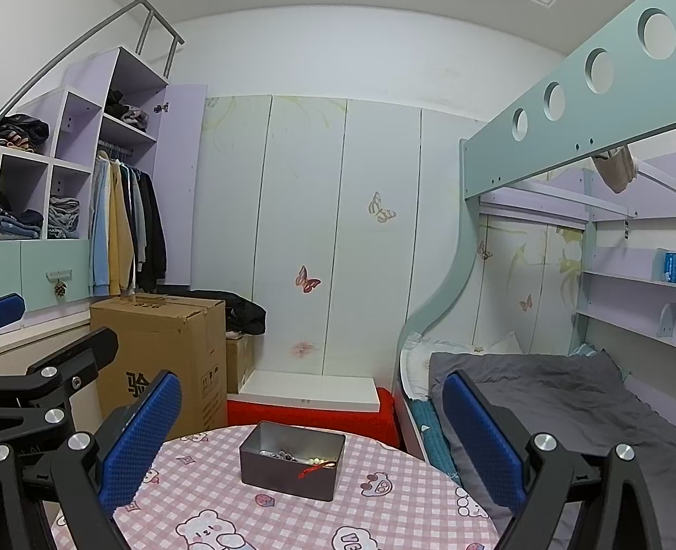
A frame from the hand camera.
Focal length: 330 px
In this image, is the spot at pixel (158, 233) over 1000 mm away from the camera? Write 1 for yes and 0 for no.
1
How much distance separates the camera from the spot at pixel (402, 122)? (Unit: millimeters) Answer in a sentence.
The camera sees the spot at pixel (402, 122) at a depth of 1556 mm.
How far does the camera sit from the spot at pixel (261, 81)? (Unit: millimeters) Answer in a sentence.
The camera is separated from the spot at pixel (261, 81) by 1542 mm.
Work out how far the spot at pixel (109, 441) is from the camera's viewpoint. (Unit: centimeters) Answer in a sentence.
The distance between the lens and the spot at pixel (109, 441) is 6.3 cm.
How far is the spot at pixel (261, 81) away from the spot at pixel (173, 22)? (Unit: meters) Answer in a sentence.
A string stretched from the spot at pixel (261, 81) to the spot at pixel (173, 22) would measure 0.898 m.
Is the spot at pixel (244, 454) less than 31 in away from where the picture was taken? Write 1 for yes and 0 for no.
1
